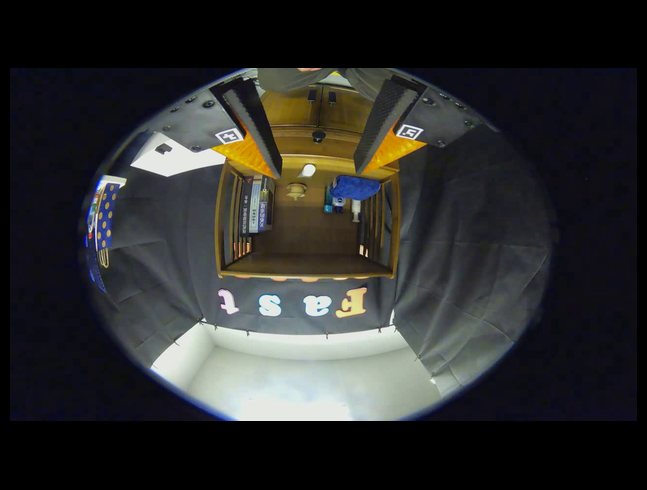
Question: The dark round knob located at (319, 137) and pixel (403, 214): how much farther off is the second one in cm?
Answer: approximately 79.3 cm

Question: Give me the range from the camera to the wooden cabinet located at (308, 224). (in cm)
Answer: approximately 83.1 cm

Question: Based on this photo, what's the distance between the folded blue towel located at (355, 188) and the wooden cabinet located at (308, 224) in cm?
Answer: approximately 33.8 cm

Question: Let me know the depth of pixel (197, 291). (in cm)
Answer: approximately 119.7 cm

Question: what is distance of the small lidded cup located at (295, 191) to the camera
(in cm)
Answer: approximately 70.4 cm

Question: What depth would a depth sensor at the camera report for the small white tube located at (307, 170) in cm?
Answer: approximately 49.2 cm

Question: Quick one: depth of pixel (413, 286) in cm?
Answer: approximately 113.6 cm

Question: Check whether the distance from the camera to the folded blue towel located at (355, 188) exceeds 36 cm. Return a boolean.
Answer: true

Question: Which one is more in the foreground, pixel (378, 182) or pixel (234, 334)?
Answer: pixel (378, 182)

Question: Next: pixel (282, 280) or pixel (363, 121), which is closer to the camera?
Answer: pixel (363, 121)

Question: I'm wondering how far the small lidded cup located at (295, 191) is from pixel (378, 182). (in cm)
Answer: approximately 36.6 cm

